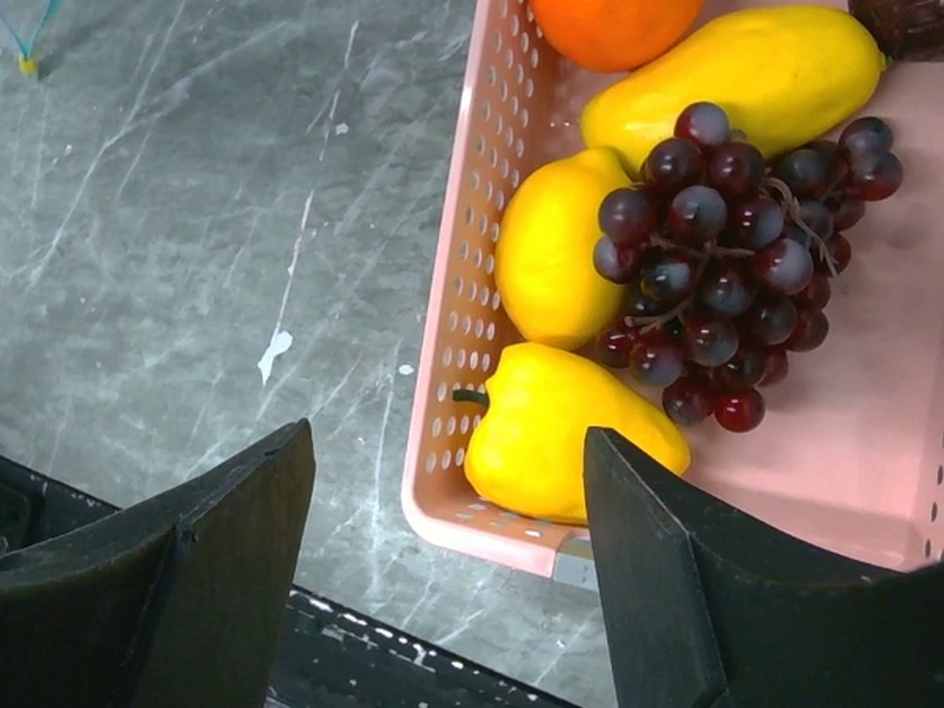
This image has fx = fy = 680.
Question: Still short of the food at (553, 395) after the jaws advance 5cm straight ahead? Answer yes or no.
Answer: yes

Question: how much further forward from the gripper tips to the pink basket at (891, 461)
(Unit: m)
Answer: 0.071m

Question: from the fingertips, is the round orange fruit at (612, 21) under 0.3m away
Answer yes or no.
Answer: yes

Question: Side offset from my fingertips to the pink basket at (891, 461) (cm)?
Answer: right by 18.4cm

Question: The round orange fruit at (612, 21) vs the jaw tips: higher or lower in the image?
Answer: higher

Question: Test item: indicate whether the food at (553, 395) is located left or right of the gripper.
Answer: right

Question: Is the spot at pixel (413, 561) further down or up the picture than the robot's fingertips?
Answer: down

